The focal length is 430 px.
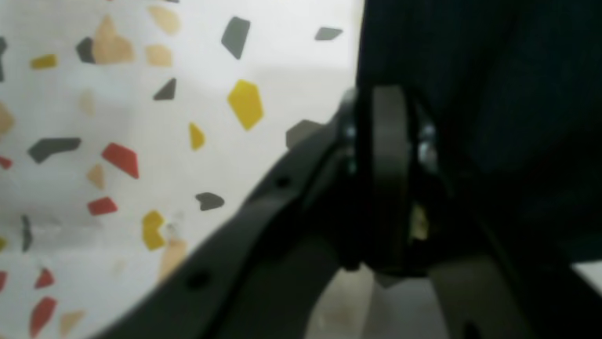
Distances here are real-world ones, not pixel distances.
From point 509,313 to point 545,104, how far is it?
0.216 ft

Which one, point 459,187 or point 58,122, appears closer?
point 459,187

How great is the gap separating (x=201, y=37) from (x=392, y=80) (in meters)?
0.06

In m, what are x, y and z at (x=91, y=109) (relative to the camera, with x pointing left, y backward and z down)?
(0.069, -0.157, -0.021)

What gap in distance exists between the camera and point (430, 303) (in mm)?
127

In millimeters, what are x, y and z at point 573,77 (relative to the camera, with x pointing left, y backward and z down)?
(-70, -98, -24)

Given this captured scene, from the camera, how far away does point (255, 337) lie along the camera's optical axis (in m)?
0.07

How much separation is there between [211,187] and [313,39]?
59mm

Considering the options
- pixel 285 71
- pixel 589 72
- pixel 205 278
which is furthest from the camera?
pixel 285 71

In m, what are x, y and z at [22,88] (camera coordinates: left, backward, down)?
(0.094, -0.164, -0.029)

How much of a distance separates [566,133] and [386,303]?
0.239ft

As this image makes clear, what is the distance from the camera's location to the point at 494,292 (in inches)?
2.51

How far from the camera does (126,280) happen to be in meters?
0.16

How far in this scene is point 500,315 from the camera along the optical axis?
0.06 meters

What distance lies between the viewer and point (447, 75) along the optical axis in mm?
108

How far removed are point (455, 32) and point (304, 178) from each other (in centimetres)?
5.8

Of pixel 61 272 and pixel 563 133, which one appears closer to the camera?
pixel 563 133

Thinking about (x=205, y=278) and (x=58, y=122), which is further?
(x=58, y=122)

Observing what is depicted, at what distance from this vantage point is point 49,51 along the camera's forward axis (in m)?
0.16

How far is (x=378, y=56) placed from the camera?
11.3 centimetres

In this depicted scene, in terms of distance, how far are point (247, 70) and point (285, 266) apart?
7.7 centimetres

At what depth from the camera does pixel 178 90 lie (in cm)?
14.5

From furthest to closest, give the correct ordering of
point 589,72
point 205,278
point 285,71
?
point 285,71
point 589,72
point 205,278
